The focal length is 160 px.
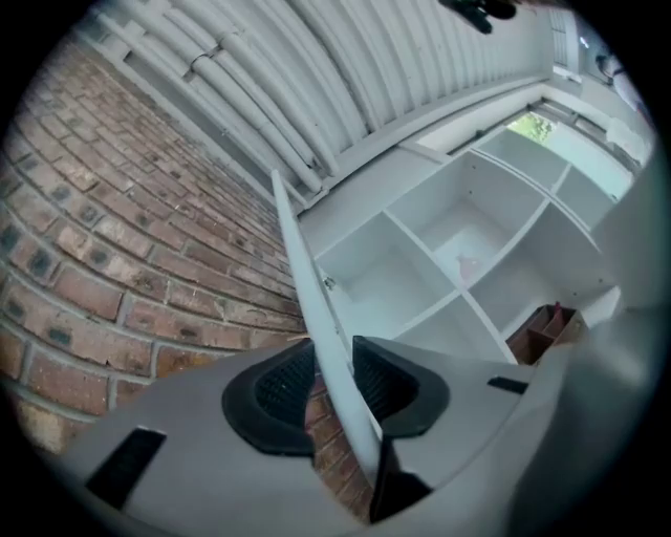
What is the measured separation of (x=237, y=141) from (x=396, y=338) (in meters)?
1.012

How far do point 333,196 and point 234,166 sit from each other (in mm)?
730

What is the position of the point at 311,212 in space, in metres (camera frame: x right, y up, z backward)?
(-0.182, 0.424, -1.233)

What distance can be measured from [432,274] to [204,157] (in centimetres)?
96.4

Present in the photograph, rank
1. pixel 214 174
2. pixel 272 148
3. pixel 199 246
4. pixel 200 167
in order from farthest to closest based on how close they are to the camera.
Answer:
pixel 272 148
pixel 214 174
pixel 200 167
pixel 199 246

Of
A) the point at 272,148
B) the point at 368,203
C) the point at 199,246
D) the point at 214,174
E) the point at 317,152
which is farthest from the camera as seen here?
the point at 368,203

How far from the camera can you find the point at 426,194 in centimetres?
47.2

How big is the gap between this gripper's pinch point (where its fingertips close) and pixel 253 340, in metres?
0.278

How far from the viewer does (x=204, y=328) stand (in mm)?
218

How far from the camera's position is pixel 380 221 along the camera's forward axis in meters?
0.487

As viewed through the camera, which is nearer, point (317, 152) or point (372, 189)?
point (317, 152)

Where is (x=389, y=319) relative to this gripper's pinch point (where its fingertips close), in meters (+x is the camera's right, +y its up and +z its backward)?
(0.191, -0.144, -0.428)

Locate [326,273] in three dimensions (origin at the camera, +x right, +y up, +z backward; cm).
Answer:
(-2.9, -3.1, -57.1)

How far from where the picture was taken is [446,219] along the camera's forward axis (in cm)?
58.0

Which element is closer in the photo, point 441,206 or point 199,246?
point 199,246

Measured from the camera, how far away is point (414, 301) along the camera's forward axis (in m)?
0.518

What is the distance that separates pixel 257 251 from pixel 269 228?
0.762 ft

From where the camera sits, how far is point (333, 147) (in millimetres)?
1140

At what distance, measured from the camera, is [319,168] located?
1.155 meters

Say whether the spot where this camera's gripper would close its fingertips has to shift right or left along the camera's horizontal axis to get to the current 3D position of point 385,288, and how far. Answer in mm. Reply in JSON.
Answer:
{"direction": "right", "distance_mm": 188}

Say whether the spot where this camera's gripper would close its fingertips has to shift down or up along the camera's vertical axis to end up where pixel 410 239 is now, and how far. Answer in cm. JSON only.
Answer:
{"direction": "up", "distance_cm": 11.9}

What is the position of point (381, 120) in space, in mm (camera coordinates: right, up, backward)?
(404, 1258, -1056)

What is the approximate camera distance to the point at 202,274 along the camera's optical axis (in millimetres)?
275

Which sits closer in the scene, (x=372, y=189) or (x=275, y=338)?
(x=275, y=338)

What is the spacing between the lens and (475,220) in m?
0.510

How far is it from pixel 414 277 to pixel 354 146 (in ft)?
3.968

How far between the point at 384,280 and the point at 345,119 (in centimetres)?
127.2
